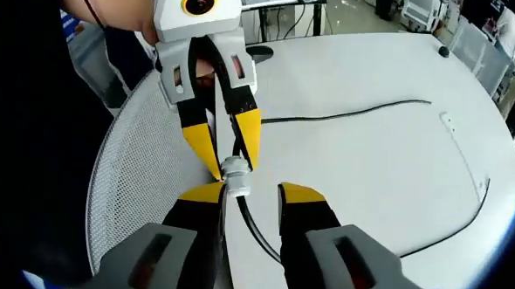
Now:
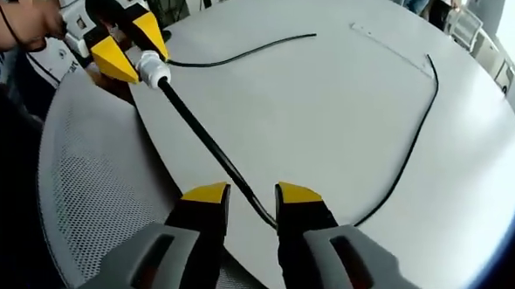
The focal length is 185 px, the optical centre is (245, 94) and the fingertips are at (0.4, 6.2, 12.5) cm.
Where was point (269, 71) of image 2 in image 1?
[351, 143]
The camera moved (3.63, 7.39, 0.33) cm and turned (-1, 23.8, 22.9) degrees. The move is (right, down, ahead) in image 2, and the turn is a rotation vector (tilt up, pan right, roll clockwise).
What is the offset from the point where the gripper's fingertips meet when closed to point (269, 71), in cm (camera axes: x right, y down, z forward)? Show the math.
In image 1: (351, 143)
Lens distortion: significant, but it mostly cancels in the depth
With the camera's turn undone = (351, 143) rotated by (1, -23.8, -22.9) degrees = (274, 108)
Disparity in y = 108 - 71 = 37 px
Pixels from centre = 108 - 94 = 14 px
Depth = (focal length × move down - pixels from centre × move ahead) / disparity = (185 × 7.39 - 14 × 0.33) / 37 = (1367.15 - 4.62) / 37 = 1362.53 / 37 = 36.8 cm
Right of the camera = (x - centre x) × depth / focal length = (269 - 245) × 36.8 / 185 = 4.8 cm
Down from the camera = (y - centre y) × depth / focal length = (71 - 94) × 36.8 / 185 = -4.6 cm
Offset = (right, down, depth) - fingertips = (4.8, -4.6, 36.8) - (0.4, 6.2, 12.5) = (4.4, -10.8, 24.3) cm
Between the fingers? no
